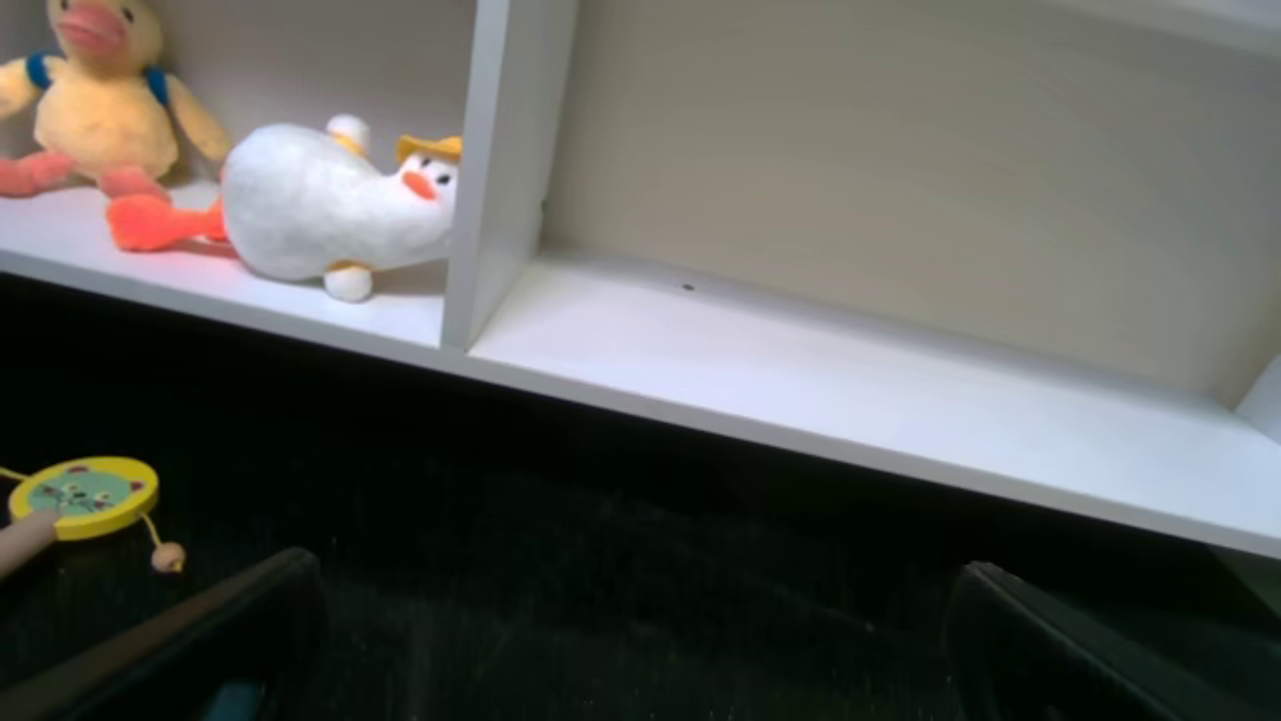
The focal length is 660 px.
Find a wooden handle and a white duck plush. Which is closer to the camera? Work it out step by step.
Wooden handle: pixel (29, 537), depth ≈ 25.8 cm
White duck plush: pixel (323, 219), depth ≈ 31.0 cm
Comparison: 25.8 < 31.0
Closer to the camera: wooden handle
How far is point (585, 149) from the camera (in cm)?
44.8
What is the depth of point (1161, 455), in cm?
38.9
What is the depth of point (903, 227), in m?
0.460
